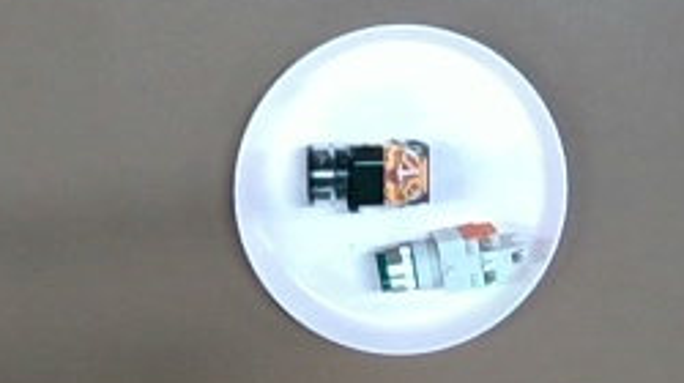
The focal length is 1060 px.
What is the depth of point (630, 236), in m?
0.61
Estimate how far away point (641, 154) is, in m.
0.60
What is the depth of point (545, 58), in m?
0.59
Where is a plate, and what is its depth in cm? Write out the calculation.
Pixel: (384, 83)
Opposite edges: (233, 190), (564, 190)
Span in the image = 564 − 233 = 331 px
Real span ≈ 18.6 cm
Depth = focal length × real span / span in the image = 1060 × 18.6 / 331 = 59.6 cm
